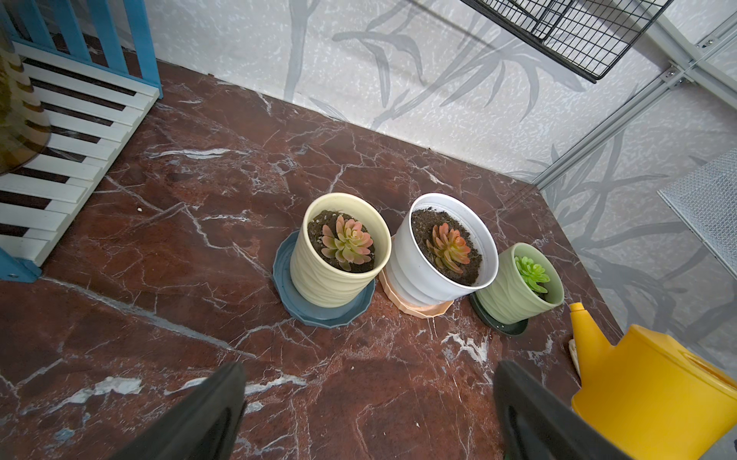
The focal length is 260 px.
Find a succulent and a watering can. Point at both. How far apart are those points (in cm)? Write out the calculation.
Succulent: at (449, 248), depth ≈ 33.6 cm
Watering can: at (653, 396), depth ≈ 25.9 cm
Gap across the image ≈ 22.6 cm
Depth gap = 33.6 - 25.9 = 7.7 cm
Straight-line distance = √(gap across the image² + depth gap²) = √(22.6² + 7.7²) = 23.9 cm
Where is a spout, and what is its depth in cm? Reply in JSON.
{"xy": [592, 344], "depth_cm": 32.9}
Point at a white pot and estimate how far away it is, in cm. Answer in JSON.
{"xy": [328, 286], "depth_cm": 27.3}
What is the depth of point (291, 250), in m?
0.34
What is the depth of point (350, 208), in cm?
32.1
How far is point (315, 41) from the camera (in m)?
0.48
